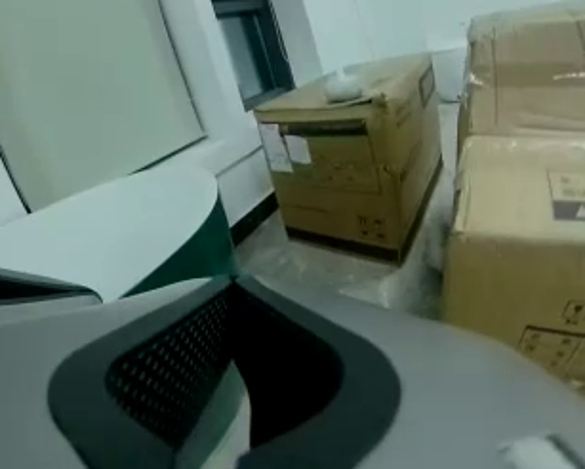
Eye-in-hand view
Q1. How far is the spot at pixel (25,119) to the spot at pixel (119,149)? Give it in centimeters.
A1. 34.9 centimeters

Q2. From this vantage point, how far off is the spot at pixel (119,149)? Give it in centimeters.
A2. 90.3 centimeters

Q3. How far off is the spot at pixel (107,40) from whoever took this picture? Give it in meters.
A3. 0.745 meters

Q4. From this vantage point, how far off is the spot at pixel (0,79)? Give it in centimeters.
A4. 51.8 centimeters

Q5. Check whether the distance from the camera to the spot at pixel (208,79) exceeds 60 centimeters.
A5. Yes

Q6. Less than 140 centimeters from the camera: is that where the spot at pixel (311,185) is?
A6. Yes

